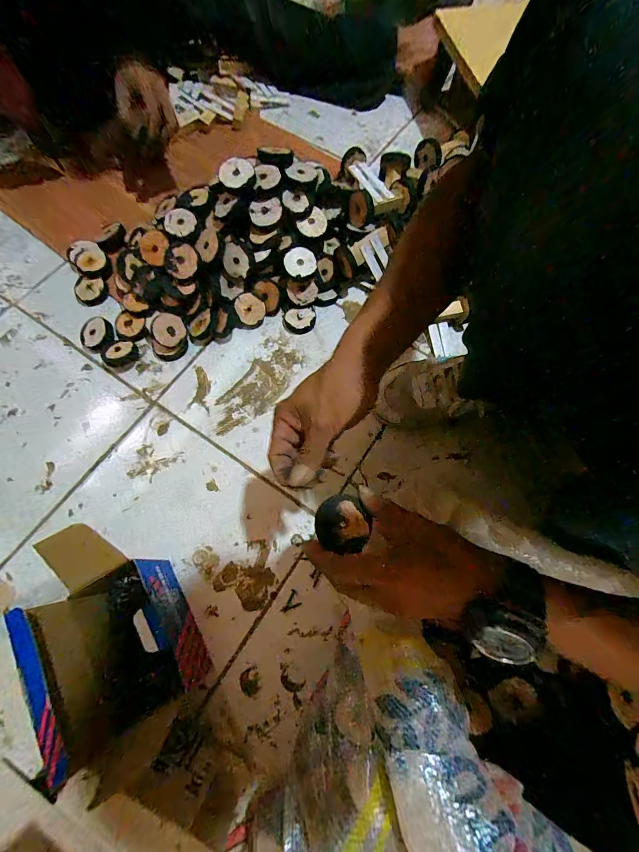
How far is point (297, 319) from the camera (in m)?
0.56
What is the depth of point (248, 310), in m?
0.55
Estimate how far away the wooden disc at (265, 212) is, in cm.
50.9
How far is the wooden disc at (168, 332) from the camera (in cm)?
52.3
